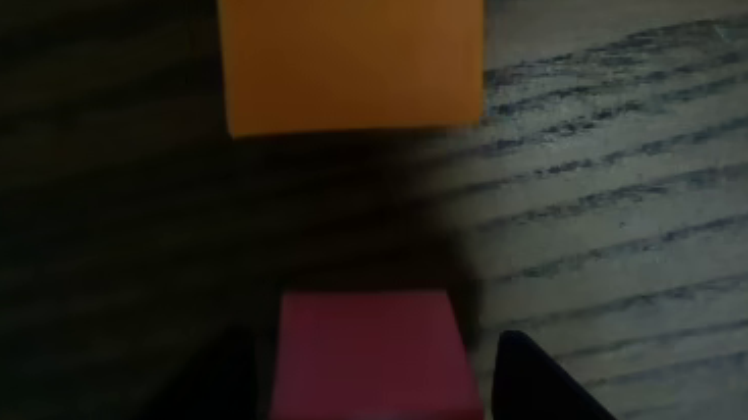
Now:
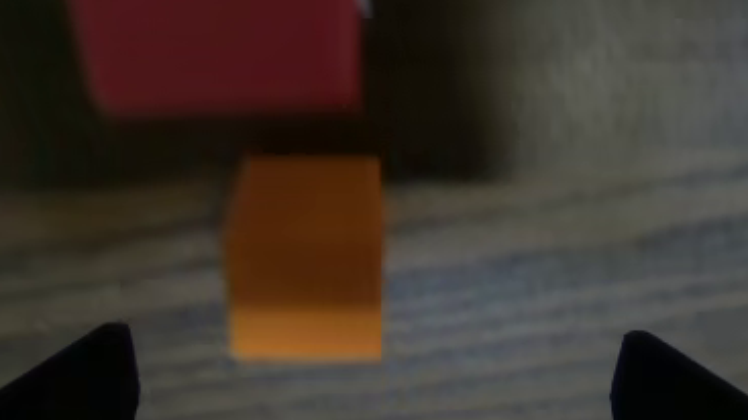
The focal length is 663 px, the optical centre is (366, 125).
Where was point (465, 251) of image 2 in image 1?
[560, 36]
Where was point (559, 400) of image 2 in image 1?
[697, 283]
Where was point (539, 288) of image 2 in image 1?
[665, 94]
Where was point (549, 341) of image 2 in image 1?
[681, 184]
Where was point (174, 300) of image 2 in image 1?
[134, 145]
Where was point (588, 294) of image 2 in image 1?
[732, 101]
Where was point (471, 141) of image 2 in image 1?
out of view
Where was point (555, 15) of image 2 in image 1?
out of view
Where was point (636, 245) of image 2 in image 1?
out of view
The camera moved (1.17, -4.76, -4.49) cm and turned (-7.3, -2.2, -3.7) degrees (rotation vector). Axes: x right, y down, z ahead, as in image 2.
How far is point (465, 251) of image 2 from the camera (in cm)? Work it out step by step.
In image 1: (560, 36)
Lens distortion: small
Corrected for the turn = (560, 36) rotated by (7.3, 2.2, 3.7) degrees = (602, -39)
Disparity in y = -39 - 251 = -290 px
Pixels from centre = -39 - 125 = -164 px
Depth = (focal length * move down - pixels from centre * move ahead) / disparity = (663 * (-4.76) - (-164) * (-4.49)) / (-290) = (-3155.88 - 736.36) / (-290) = -3892.24 / (-290) = 13.4 cm
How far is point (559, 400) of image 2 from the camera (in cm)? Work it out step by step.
In image 1: (697, 283)
Lens distortion: small
Corrected for the turn = (697, 283) rotated by (7.3, 2.2, 3.7) degrees = (713, 220)
Disparity in y = 220 - 400 = -180 px
Pixels from centre = 220 - 125 = 95 px
Depth = (focal length * move down - pixels from centre * move ahead) / disparity = (663 * (-4.76) - 95 * (-4.49)) / (-180) = (-3155.88 - (-426.55)) / (-180) = -2729.33 / (-180) = 15.2 cm
